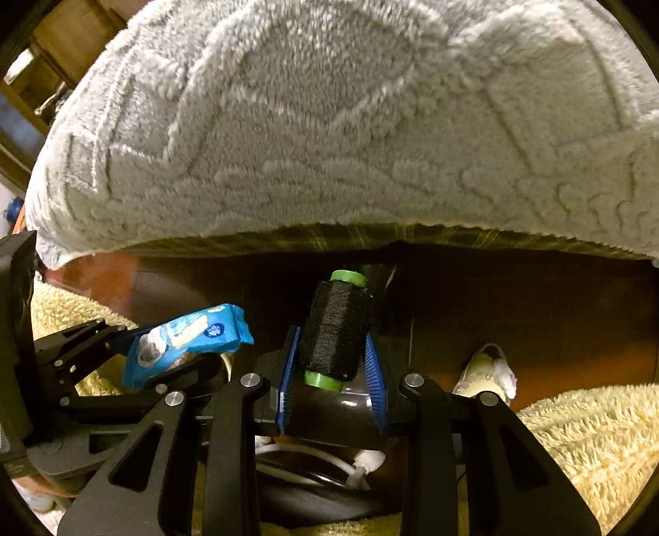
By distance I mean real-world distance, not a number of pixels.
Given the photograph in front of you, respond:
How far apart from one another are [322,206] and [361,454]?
420 millimetres

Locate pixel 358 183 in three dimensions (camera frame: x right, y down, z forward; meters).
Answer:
(0.014, -0.044, 0.121)

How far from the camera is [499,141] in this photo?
0.076 meters

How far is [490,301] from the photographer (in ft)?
1.250

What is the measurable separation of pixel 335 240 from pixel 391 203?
0.090 metres

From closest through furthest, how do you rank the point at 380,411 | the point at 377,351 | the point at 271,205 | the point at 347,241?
the point at 380,411, the point at 377,351, the point at 271,205, the point at 347,241

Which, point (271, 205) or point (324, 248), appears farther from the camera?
point (324, 248)

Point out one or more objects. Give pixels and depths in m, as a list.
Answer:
- spool (336, 330): 0.102 m
- wipe pack (188, 338): 0.136 m

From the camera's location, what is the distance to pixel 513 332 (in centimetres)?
35.6

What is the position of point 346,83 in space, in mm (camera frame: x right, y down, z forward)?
(6, -65, 71)

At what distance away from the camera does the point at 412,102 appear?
0.238 feet

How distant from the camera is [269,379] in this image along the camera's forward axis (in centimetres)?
8.0

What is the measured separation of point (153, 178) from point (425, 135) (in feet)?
0.499

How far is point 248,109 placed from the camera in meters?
0.084

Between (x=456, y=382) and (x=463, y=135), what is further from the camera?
(x=456, y=382)

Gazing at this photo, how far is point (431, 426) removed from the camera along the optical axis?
0.055 m

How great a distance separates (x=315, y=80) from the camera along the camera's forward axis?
7.1 cm

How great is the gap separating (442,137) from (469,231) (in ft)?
0.332
